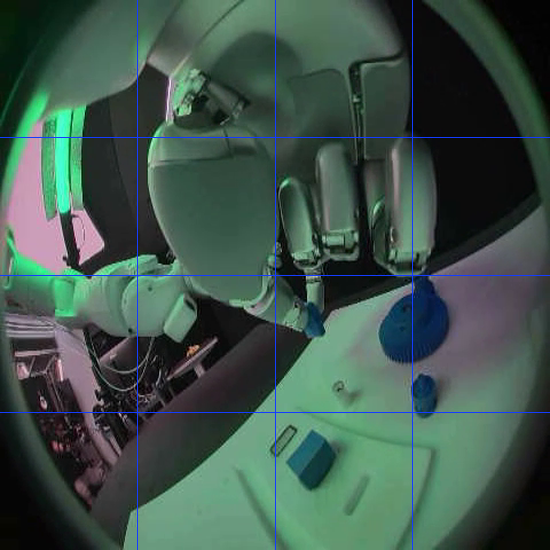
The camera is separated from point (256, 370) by 27.2 cm.
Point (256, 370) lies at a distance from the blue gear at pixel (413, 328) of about 25.8 cm.
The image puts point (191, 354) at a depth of 149.9 cm.
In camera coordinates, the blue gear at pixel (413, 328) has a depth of 8.9 cm.
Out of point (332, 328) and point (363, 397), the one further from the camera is point (332, 328).
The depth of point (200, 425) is 19.1 cm.
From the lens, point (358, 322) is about 18.3 cm away.
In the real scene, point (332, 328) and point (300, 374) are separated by 8.0 cm, point to point.
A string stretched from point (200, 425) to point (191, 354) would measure 164.3 cm.
